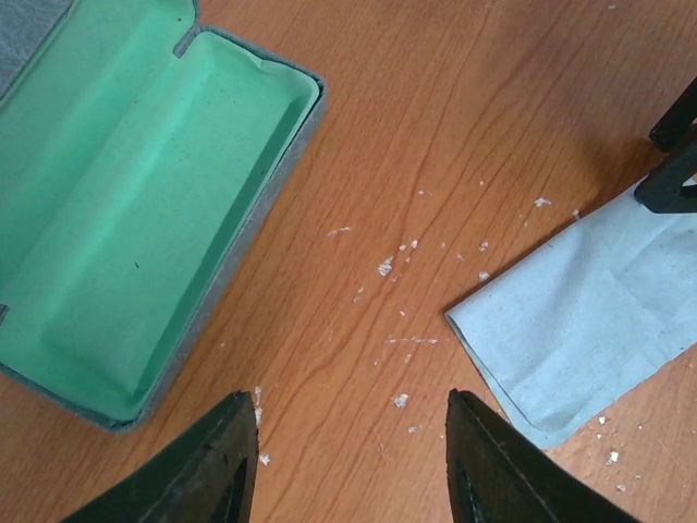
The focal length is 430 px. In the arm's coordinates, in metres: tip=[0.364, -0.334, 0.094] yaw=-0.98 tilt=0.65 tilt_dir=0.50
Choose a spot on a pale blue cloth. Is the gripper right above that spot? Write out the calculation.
Pale blue cloth: at (572, 327)
Where the gripper would land: (337, 391)
Offset right in the picture ≈ 0.102 m
Offset up in the picture ≈ 0.027 m
Picture right, in the arm's axes = (cos(yaw), sin(yaw)) = (cos(-0.98), sin(-0.98)) = (0.557, -0.830)
Picture up, in the arm's axes = (-sin(yaw), cos(yaw)) = (0.830, 0.557)
Move = offset right × picture right + offset up × picture up = 0.102 × (0.557, -0.830) + 0.027 × (0.830, 0.557) = (0.079, -0.070) m
Target = tip + move = (0.364, -0.334) + (0.079, -0.070) = (0.443, -0.404) m
Length of the move = √(0.079² + (-0.070)²) = 0.106 m
Lined up (within 0.02 m)? 0.106 ≥ 0.02, so no
